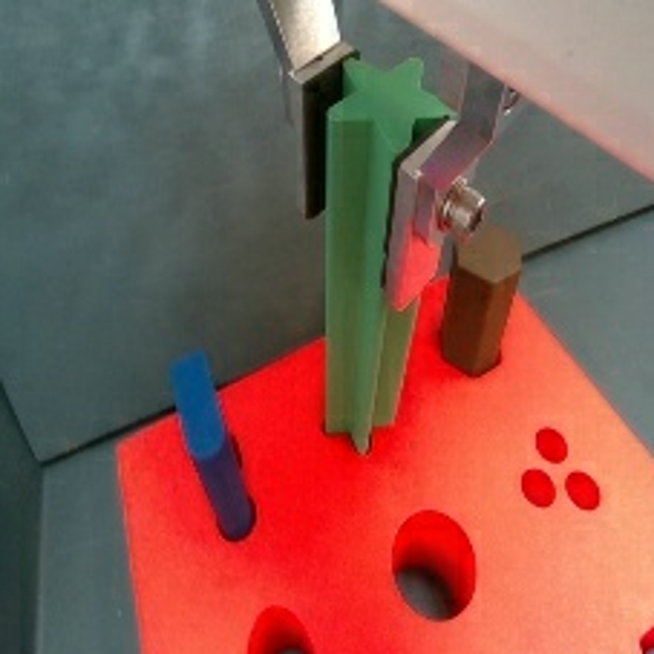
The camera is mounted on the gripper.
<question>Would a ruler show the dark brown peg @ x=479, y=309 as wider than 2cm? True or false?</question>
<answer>true</answer>
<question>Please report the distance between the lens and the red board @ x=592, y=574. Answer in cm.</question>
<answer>18.6</answer>
